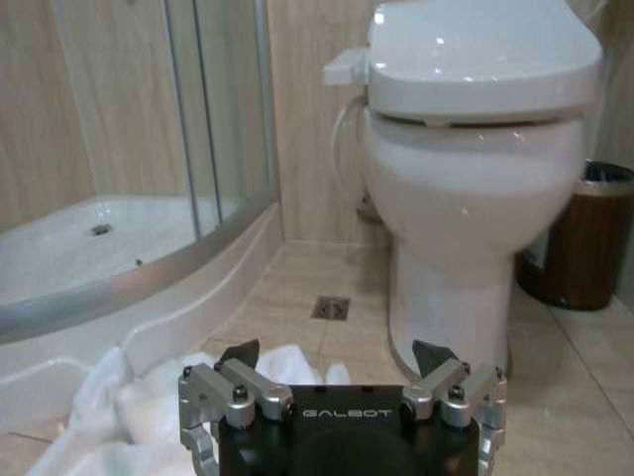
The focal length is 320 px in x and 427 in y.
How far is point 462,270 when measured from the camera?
1.751ft

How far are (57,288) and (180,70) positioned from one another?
0.552 meters

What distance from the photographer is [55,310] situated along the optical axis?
25.68 inches

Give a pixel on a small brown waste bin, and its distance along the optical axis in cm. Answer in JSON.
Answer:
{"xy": [583, 239], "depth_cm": 77.2}

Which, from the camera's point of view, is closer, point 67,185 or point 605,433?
point 605,433

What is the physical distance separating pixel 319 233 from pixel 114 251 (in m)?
0.698

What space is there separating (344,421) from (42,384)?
0.799 metres

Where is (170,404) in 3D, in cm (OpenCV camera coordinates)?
(-25.2, 20.3, 53.9)

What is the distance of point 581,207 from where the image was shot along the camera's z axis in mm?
752

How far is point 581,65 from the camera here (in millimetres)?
399

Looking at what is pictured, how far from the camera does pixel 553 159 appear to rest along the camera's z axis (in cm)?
41.6

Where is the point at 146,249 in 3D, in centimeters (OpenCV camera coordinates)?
(-56.0, 1.5, 102.9)

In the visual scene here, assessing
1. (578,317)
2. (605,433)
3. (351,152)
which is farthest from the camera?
(351,152)

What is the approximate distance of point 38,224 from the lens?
1190 millimetres

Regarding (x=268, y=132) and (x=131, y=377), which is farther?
(x=268, y=132)

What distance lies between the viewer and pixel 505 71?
1.299 feet

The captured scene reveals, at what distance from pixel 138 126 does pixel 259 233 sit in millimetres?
637

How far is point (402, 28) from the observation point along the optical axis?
619mm
